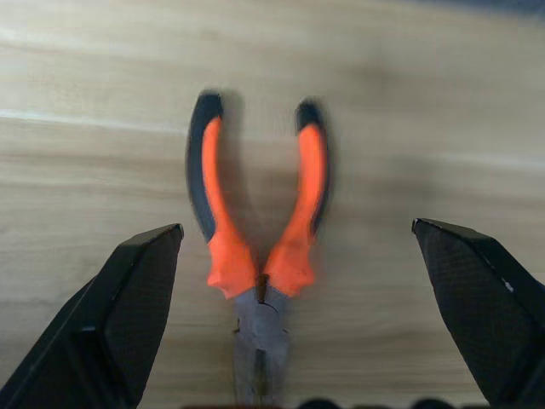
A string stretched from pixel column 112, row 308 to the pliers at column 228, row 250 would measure 8 centimetres.
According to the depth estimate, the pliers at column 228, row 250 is 14 centimetres from the camera.
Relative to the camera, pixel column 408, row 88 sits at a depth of 19 centimetres.
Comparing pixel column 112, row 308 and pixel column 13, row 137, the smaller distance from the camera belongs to pixel column 112, row 308.
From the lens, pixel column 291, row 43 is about 18 centimetres away.
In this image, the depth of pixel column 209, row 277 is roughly 14 centimetres.
